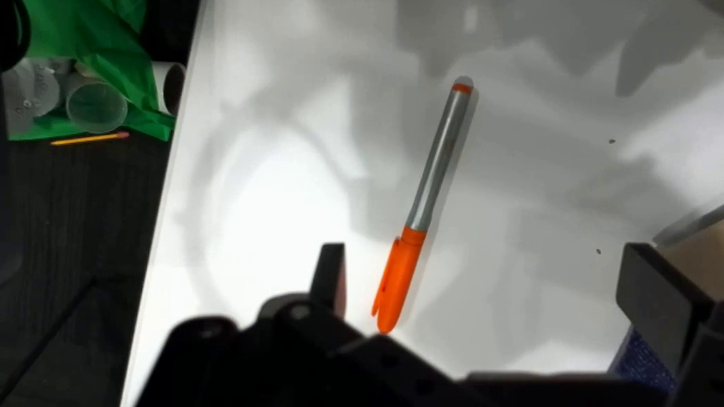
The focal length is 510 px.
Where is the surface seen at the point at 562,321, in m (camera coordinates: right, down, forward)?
(0.111, 0.066, 0.277)

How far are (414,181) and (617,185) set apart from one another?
0.340 feet

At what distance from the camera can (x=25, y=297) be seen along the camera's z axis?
3.676 feet

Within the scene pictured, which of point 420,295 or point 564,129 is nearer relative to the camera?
point 564,129

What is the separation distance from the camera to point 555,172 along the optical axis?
253 millimetres

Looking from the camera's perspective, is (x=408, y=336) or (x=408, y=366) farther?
(x=408, y=336)

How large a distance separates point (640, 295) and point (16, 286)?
1.276m

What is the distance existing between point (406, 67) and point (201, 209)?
0.126 m

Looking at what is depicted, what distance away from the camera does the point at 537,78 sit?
0.240m

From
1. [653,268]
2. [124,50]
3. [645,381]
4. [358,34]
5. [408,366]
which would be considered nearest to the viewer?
[408,366]

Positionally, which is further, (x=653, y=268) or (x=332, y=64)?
(x=332, y=64)

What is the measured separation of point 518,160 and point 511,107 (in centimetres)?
2.7

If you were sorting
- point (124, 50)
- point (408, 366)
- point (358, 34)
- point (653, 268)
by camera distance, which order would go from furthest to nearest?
point (124, 50)
point (358, 34)
point (653, 268)
point (408, 366)

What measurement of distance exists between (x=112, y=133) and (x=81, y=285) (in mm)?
339

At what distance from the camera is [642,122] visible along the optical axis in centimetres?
24.4

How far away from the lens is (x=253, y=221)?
0.267 meters

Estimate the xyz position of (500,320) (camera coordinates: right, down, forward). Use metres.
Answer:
(0.077, 0.065, 0.278)

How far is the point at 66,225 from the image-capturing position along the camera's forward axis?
106.7 cm

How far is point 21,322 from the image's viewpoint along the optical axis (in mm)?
1137

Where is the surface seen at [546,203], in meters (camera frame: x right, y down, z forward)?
(0.095, 0.000, 0.258)

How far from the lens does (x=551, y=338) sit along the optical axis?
280mm

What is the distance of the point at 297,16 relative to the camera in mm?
236

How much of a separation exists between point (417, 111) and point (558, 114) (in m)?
0.069
